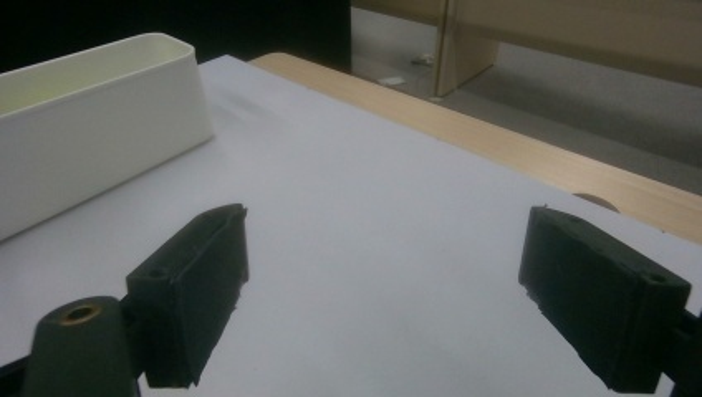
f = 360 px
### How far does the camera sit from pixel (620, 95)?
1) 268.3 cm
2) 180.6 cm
2) 180.6 cm

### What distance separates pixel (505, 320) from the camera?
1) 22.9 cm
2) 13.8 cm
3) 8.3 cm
1) 22.9 cm

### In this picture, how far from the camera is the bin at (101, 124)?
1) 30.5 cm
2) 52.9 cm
1) 30.5 cm

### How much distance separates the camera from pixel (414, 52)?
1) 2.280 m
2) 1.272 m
1) 2.280 m

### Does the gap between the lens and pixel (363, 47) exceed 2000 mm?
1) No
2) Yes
2) Yes

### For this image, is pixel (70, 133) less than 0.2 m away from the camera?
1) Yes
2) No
2) No

